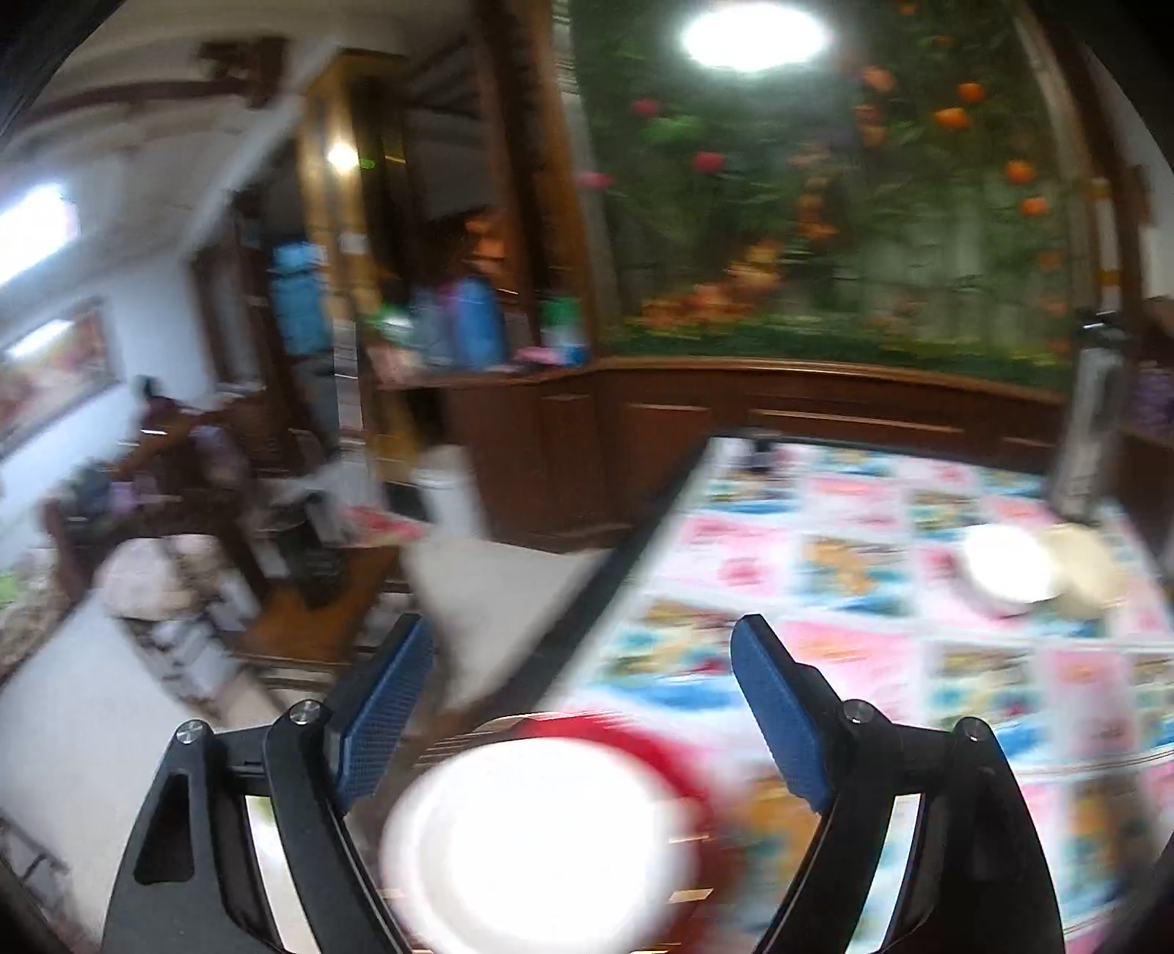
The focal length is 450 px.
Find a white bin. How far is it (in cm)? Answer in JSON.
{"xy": [442, 475], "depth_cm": 189.3}
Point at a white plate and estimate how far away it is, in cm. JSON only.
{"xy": [527, 846], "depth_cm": 17.9}
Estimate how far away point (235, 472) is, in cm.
262.5
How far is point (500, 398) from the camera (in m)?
1.552
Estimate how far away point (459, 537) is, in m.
2.014
